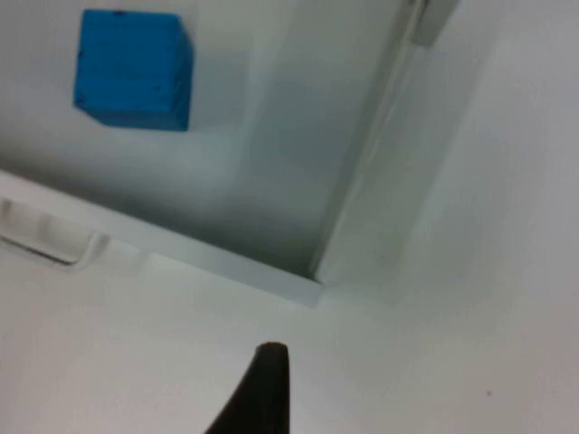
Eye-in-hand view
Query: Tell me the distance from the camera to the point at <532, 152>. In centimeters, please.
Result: 33.3cm
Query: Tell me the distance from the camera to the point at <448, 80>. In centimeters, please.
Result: 33.8cm
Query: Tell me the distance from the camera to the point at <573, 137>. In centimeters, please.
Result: 33.5cm
